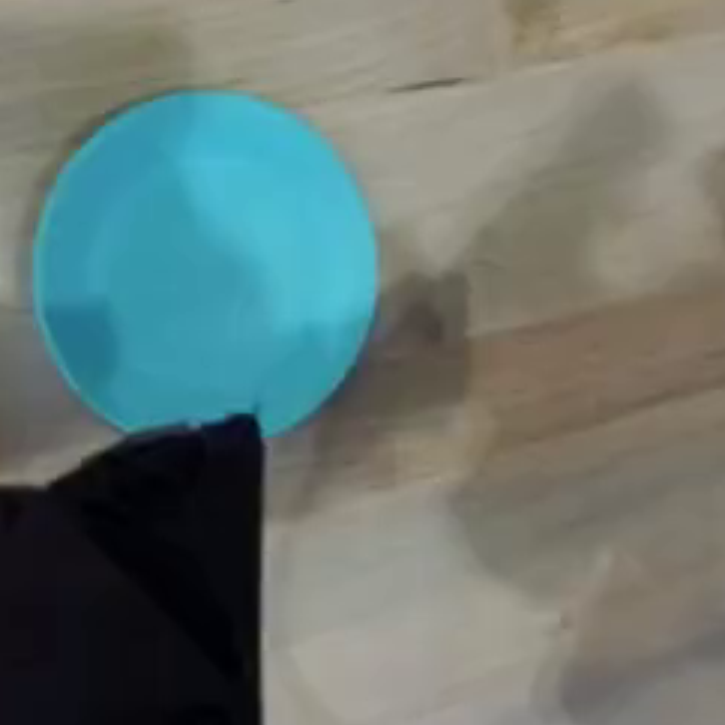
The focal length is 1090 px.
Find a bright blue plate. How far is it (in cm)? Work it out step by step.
Position in the image: (208, 265)
Edges: (31, 263), (378, 263)
Size in the image = 378 - 31 = 347 px
Real size ≈ 11.5 cm
Distance from the camera = focal length · real size / size in the image = 1090 · 11.5 / 347 = 36.1 cm
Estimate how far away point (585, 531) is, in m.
0.42
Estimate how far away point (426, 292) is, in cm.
38.5
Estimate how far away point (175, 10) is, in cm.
34.3
